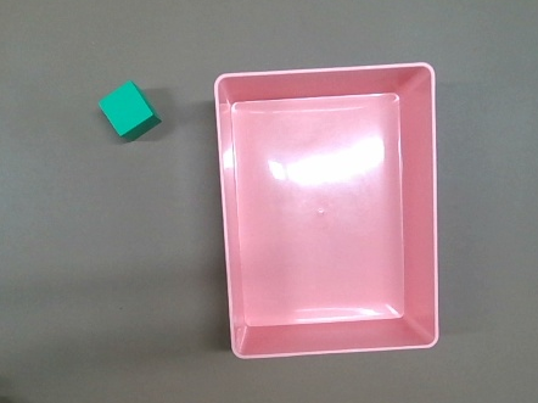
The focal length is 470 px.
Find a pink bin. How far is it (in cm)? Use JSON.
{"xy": [326, 340], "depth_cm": 58.6}
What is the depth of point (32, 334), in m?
0.651
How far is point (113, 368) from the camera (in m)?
0.657
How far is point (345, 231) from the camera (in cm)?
63.0
